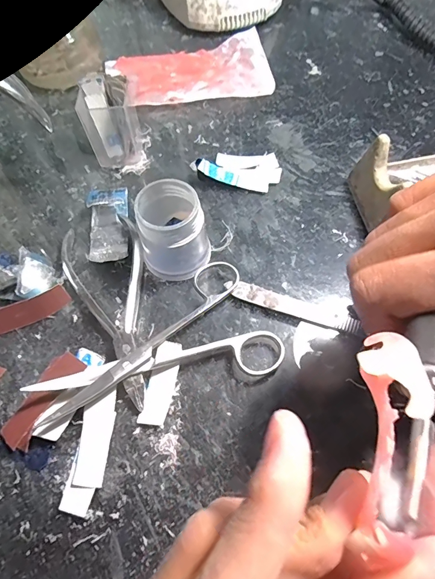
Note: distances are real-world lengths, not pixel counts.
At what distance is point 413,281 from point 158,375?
14.6 cm

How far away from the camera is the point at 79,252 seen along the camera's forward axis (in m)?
0.257

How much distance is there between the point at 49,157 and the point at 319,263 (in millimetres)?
225

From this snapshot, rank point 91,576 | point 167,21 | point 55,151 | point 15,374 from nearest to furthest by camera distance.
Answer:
point 91,576 < point 15,374 < point 55,151 < point 167,21

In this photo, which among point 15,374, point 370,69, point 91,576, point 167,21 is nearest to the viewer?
point 91,576

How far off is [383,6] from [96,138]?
32.6 cm

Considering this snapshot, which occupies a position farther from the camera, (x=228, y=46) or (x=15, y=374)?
(x=228, y=46)

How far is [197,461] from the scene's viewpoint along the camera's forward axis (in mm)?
198

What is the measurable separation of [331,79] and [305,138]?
0.266 feet

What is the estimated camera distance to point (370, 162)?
250 millimetres

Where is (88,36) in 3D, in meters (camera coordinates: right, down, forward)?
(-0.114, -0.224, 0.335)

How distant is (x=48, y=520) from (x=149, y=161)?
0.794 ft

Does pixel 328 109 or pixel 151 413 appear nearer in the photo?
pixel 151 413

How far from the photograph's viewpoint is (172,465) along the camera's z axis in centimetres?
19.6

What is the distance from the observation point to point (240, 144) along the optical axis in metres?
0.304

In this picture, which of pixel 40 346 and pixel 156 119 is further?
pixel 156 119

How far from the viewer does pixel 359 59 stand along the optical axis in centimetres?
35.2

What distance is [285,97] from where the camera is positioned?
0.329 metres

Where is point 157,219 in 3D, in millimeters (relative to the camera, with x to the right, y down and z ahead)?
(-37, -44, 236)

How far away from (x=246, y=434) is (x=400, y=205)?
136 mm

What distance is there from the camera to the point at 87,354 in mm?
222

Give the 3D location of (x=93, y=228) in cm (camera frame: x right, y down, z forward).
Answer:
(-8.7, -4.3, 26.6)

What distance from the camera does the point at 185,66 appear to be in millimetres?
345
